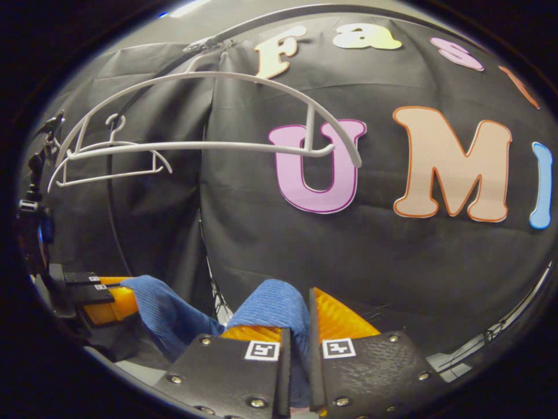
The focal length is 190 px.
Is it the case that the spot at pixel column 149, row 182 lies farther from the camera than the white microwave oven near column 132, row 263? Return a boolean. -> White microwave oven not visible.
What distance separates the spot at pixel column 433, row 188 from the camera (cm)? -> 30.0
